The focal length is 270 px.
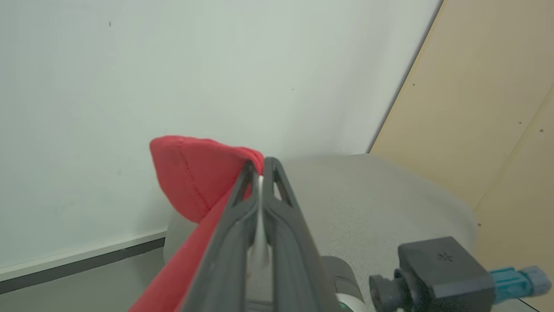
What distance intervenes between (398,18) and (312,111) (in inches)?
22.19

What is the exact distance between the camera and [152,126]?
596mm

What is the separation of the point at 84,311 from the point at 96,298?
0.126 feet

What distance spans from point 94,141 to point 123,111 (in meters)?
0.083

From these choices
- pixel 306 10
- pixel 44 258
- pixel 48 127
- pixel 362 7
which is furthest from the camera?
pixel 362 7

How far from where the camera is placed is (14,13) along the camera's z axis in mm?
352

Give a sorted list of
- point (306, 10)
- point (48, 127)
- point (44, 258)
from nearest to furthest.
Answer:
1. point (48, 127)
2. point (44, 258)
3. point (306, 10)

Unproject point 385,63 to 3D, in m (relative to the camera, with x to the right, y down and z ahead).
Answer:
(0.494, -0.421, 1.261)

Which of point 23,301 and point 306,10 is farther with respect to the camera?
point 306,10

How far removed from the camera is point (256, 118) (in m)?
0.830

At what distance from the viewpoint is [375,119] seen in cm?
146.0

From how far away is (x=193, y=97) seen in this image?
639mm

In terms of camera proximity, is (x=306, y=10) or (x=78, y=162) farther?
(x=306, y=10)

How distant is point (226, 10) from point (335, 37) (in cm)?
44.6

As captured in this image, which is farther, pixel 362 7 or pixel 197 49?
pixel 362 7

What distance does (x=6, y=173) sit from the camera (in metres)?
0.430

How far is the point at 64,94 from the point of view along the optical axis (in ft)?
1.461

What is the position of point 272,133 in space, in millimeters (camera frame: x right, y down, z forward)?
(-15, -75, 920)

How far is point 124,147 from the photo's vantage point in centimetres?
57.1

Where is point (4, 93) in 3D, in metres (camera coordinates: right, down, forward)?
(-0.431, -0.100, 0.383)

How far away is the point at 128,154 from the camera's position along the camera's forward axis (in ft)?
1.919

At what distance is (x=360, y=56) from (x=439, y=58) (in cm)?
35.4

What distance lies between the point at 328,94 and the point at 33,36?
2.910 feet
